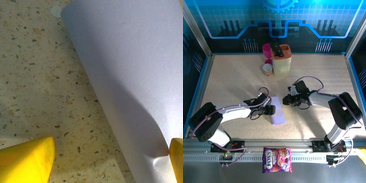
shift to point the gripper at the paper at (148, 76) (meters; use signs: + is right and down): 0.024, -0.036
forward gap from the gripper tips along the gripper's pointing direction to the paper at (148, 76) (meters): 0.028
